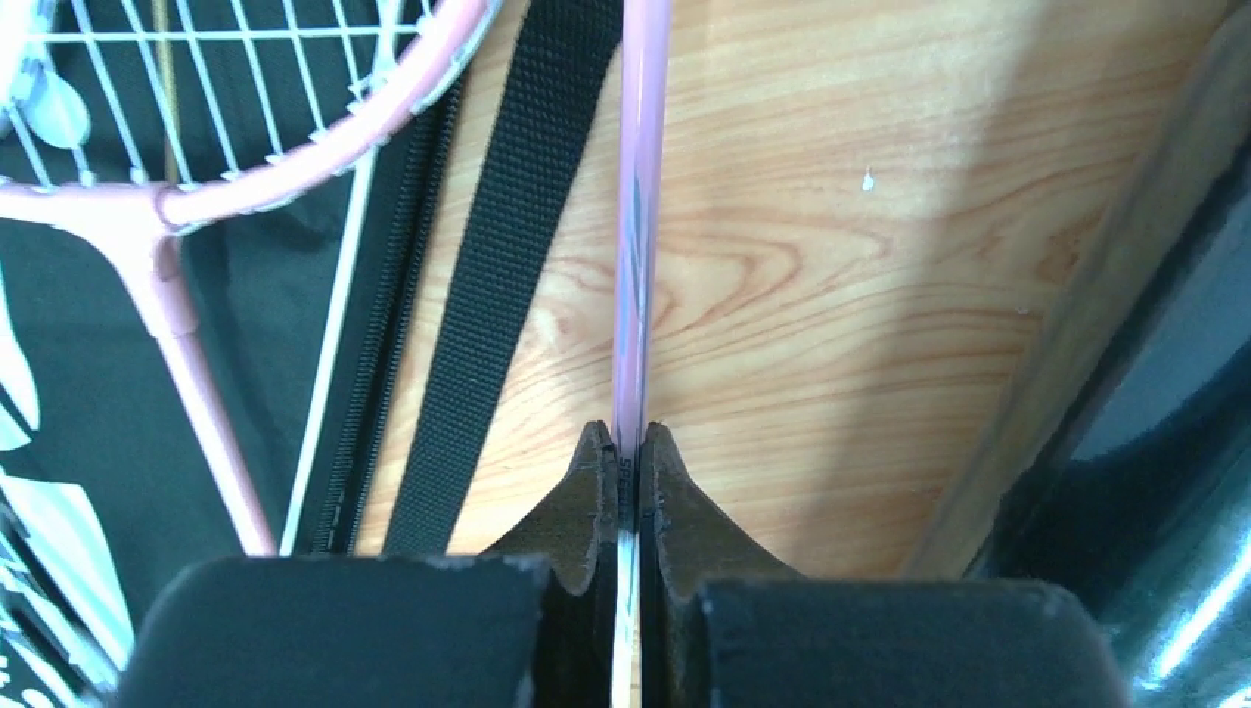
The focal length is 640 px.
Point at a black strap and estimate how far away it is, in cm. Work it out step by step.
Location: (531, 192)
Edges: (457, 261), (534, 286)
Size in pixels = √((534 − 457)² + (286 − 261)²) = 81 px
Real size ≈ 1.8 cm
Distance = focal length × real size ÷ size in pixels = 640 × 1.8 ÷ 81 = 14.2 cm
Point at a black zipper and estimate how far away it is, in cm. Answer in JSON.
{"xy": [431, 129], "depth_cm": 12.5}
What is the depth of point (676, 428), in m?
0.16
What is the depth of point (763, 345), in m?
0.15
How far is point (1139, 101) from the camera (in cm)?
11.3
